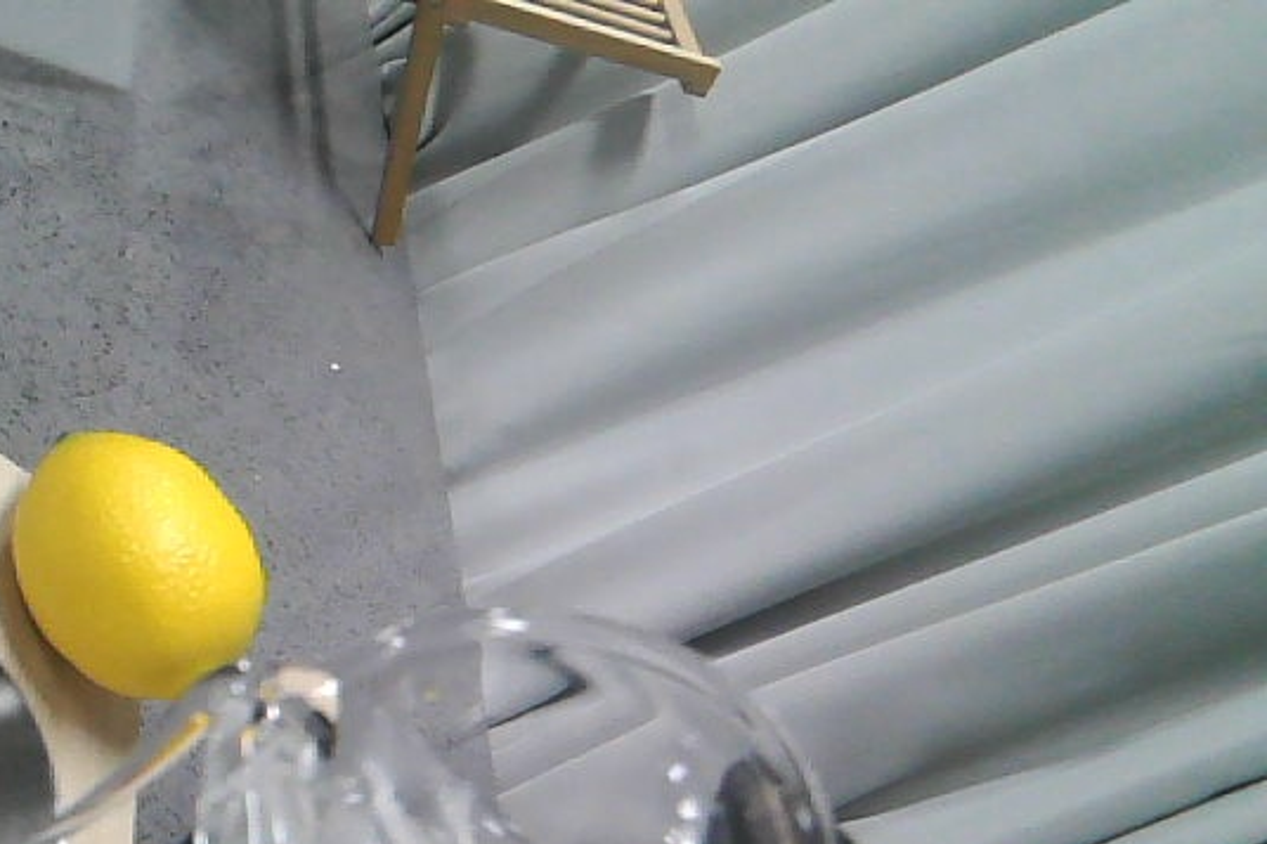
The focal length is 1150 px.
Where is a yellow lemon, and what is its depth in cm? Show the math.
Position in the image: (140, 568)
Edges: (48, 454), (216, 668)
Span in the image = sqrt((216 - 48)^2 + (668 - 454)^2) = 272 px
Physical span: about 7.9 cm
Distance from the camera = focal length * physical span / span in the image = 1150 * 7.9 / 272 = 33.4 cm
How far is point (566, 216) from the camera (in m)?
0.869
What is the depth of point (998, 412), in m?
0.636
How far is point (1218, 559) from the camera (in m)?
0.549
